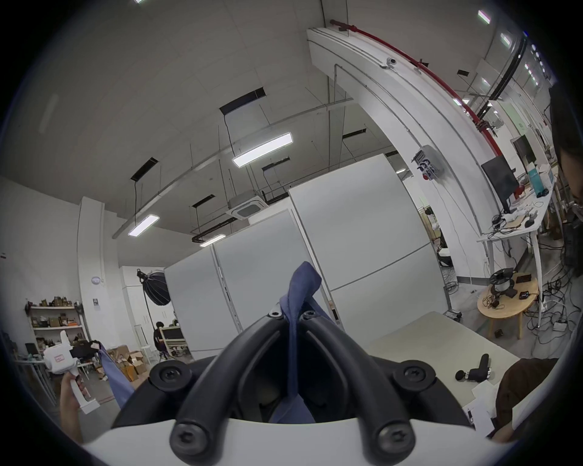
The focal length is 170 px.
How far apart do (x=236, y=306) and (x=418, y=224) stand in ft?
6.946

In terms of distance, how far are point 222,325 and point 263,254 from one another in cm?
99.0

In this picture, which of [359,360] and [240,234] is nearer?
[359,360]

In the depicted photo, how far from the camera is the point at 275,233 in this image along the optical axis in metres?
1.756

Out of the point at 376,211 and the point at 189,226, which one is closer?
the point at 376,211

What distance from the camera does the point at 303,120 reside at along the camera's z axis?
4.977m

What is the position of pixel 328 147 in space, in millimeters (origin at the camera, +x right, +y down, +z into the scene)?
(1623, -3713, 6796)

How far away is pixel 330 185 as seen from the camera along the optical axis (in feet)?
5.595

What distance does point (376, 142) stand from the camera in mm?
6908

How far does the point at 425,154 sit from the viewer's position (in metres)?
1.497

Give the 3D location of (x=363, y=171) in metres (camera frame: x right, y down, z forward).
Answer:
(0.763, -0.656, 1.663)

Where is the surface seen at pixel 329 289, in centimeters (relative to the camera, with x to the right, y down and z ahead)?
(36.1, 52.5, 154.9)

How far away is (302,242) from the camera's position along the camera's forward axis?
168.6 cm

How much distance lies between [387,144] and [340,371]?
973.4cm

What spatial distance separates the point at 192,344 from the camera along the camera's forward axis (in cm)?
174.5

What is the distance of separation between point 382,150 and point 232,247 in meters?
8.835

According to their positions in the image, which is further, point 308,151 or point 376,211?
point 308,151

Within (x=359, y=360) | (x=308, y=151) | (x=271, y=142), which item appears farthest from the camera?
(x=308, y=151)

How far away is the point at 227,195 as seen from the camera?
7.262 m

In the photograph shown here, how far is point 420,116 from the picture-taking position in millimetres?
1362

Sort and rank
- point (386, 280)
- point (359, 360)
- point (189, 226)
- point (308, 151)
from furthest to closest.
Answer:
1. point (189, 226)
2. point (308, 151)
3. point (386, 280)
4. point (359, 360)

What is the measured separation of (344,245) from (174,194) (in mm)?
6734

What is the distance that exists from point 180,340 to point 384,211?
4.762 meters
